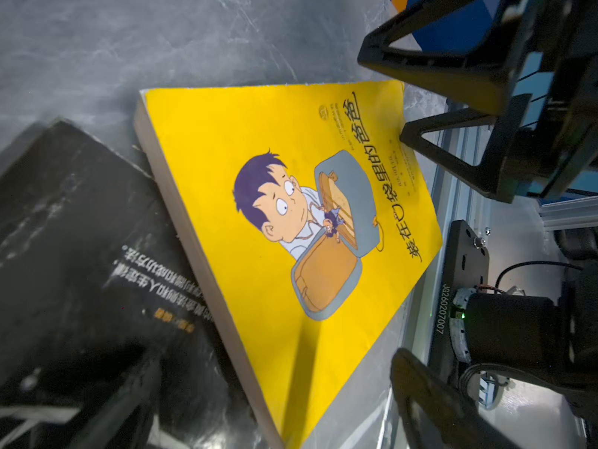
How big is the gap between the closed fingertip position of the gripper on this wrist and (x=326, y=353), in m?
0.036

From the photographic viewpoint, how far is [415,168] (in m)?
0.231

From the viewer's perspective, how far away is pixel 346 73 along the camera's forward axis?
0.217 m

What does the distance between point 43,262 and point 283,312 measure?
88 millimetres

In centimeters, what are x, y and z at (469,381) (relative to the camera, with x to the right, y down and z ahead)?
(14.6, 12.6, 23.3)

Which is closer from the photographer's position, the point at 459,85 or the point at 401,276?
the point at 459,85

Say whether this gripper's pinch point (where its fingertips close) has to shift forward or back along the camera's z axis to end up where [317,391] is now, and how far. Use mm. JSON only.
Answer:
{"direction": "forward", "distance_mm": 20}

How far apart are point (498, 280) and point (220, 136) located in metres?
0.371

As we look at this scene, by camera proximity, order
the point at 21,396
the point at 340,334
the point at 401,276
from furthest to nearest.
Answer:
the point at 401,276, the point at 340,334, the point at 21,396

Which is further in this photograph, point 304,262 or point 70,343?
point 304,262

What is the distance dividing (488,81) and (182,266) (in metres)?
0.131

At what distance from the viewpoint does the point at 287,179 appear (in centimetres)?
12.4

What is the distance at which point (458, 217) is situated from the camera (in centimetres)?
30.1

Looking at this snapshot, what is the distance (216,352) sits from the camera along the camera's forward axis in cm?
10.8

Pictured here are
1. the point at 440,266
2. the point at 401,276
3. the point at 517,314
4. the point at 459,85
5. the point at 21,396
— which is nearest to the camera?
the point at 21,396

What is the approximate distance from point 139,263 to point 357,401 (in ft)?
0.524

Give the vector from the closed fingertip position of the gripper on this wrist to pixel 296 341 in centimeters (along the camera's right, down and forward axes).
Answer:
(0.8, -0.1, 1.7)

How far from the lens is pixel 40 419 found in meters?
0.072

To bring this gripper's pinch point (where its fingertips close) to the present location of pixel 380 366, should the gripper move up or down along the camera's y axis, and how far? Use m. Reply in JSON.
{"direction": "down", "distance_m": 0.047}

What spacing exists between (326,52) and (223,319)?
20.4 centimetres

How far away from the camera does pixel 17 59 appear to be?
0.297 ft

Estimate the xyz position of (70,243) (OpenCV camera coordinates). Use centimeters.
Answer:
(-8.0, 0.6, 8.1)

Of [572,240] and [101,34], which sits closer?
[101,34]

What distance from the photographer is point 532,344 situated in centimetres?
19.9

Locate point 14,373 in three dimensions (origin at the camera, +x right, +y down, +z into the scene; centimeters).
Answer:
(-8.7, 4.3, 7.0)

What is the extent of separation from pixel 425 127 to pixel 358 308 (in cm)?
15.1

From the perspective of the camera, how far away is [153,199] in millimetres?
98
